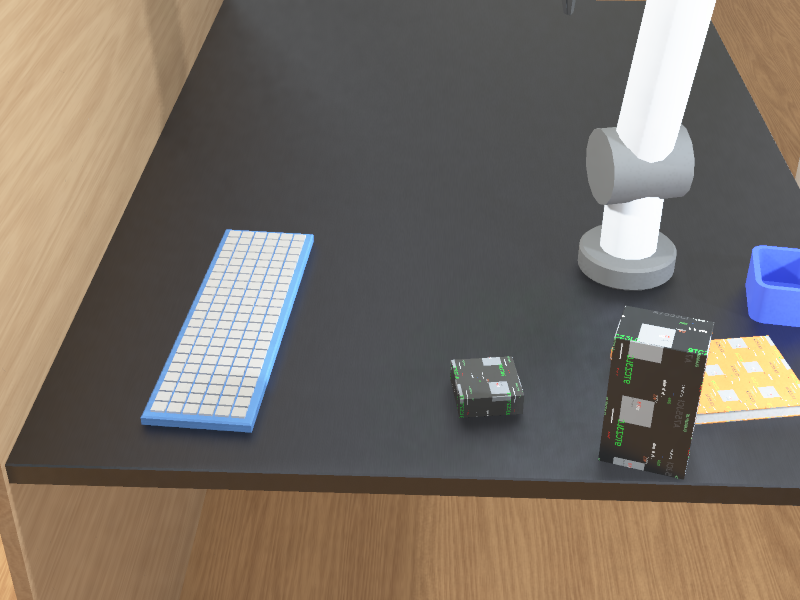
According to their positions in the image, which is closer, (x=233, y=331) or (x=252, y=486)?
(x=252, y=486)

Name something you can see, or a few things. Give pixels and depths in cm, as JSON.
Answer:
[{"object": "box", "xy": [654, 391], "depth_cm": 123.7}]

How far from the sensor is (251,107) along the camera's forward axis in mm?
2098

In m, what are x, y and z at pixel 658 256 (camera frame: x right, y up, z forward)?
(0.357, 0.060, 1.612)

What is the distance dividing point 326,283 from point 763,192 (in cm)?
72.6

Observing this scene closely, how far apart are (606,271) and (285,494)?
1.136m

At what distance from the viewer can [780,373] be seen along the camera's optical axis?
1423mm

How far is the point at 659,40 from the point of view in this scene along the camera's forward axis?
139.1cm

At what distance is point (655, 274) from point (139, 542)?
3.119 feet

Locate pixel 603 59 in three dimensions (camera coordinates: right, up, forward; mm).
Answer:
(400, 472, 2294)

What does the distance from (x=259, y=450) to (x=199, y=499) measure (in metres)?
1.159

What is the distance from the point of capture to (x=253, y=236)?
1692 millimetres

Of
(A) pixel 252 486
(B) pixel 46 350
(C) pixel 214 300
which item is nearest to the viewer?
(A) pixel 252 486

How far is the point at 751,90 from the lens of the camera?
428.6 cm

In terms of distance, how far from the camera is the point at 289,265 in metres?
1.621

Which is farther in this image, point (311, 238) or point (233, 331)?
point (311, 238)

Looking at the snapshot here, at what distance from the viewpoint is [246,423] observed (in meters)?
1.342

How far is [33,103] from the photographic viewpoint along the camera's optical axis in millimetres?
1367
